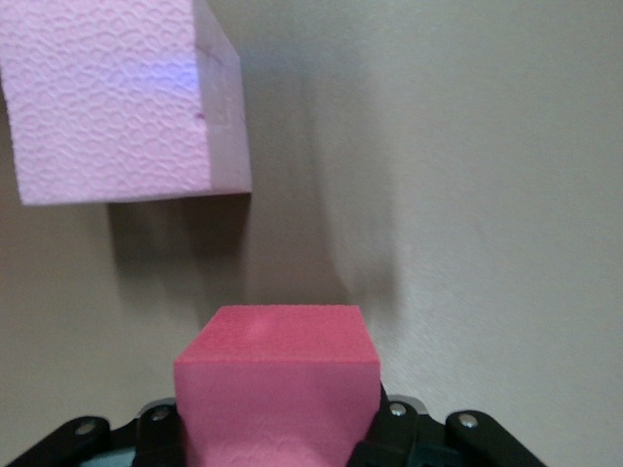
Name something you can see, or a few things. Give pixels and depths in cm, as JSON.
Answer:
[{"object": "end pink block", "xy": [118, 97], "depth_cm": 11.2}, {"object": "red block", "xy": [276, 375], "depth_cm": 10.6}]

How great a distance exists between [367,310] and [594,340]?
0.345 feet

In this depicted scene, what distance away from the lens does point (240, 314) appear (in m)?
0.145

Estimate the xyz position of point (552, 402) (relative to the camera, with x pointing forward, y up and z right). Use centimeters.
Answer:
(17.6, -7.9, 11.2)

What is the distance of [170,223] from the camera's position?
0.172 meters

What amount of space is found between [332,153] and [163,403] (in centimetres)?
11.6

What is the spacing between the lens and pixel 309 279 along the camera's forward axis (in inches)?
6.81

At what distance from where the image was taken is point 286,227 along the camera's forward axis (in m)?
0.171

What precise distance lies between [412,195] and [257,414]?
10.9 cm

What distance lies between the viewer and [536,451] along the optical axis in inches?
7.03

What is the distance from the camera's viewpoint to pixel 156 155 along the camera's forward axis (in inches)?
4.45

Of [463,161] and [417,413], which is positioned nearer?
[417,413]

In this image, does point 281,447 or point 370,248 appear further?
point 370,248

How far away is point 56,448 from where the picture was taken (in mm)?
96

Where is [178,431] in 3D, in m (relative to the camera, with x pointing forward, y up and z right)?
(0.101, -0.053, -0.037)

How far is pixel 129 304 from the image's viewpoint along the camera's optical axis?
0.178 m

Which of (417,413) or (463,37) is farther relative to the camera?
(463,37)

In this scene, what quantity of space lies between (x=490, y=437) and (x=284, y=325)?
0.231 feet
